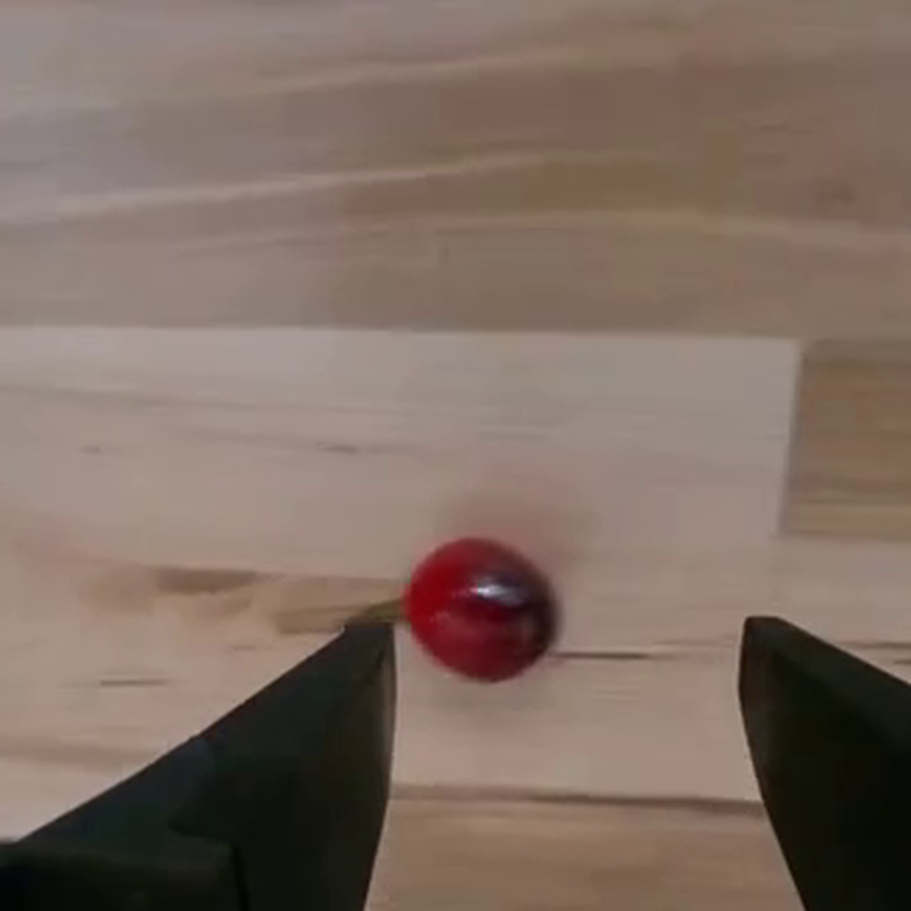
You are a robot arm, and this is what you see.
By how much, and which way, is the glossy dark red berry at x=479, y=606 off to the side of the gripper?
Looks like 0.013m to the left.
